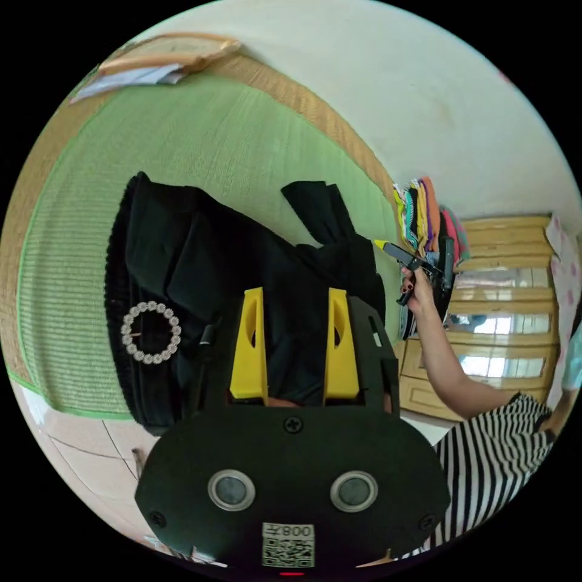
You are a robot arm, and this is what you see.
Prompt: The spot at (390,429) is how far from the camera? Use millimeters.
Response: The camera is separated from the spot at (390,429) by 42 millimeters.

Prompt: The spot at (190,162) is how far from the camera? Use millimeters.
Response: The camera is separated from the spot at (190,162) by 184 millimeters.

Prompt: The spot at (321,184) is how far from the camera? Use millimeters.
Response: The camera is separated from the spot at (321,184) by 360 millimeters.

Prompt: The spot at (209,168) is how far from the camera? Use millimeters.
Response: The camera is separated from the spot at (209,168) by 205 millimeters.

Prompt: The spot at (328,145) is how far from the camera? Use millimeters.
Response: The camera is separated from the spot at (328,145) by 403 millimeters.

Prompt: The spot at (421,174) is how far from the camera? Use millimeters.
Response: The camera is separated from the spot at (421,174) by 727 millimeters.

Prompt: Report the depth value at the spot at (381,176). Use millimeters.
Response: Along the camera's viewing axis, the spot at (381,176) is 694 millimeters out.

